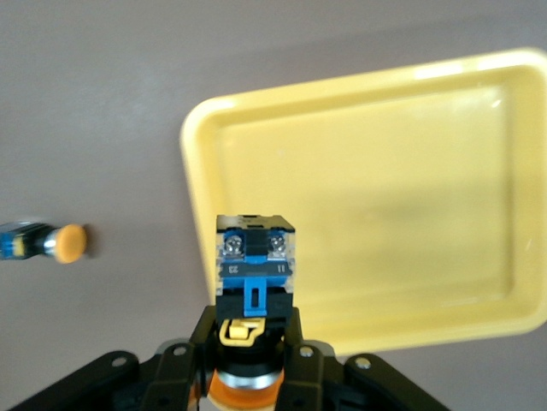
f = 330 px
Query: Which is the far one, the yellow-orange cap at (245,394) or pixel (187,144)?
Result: Pixel (187,144)
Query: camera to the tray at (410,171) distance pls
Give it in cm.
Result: 32.2 cm
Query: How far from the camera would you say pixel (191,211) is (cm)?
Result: 33.7 cm
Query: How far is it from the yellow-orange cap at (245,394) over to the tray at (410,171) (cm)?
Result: 26.4 cm
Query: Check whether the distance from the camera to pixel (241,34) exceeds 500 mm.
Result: No
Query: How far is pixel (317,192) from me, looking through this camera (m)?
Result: 0.328 m
